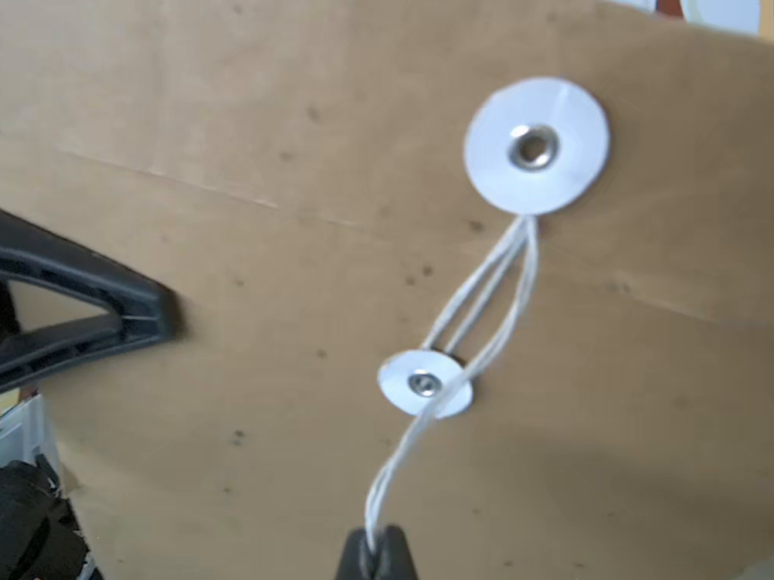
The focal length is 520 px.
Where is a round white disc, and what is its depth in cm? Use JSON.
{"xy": [540, 129], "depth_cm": 8.2}
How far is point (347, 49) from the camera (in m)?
0.085
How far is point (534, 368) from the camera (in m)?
0.114
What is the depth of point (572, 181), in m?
0.084
